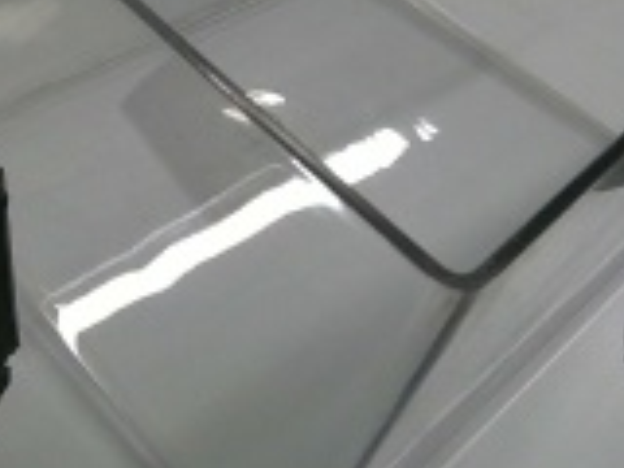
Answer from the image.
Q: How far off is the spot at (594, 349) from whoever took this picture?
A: Close to 18.0 cm.
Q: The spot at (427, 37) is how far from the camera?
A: I'd estimate 23.7 cm.
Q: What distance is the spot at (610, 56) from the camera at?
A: The camera is 24.4 cm from the spot at (610, 56).
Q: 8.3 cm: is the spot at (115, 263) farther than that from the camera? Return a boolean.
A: true
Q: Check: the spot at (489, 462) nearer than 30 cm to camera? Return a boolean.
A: true
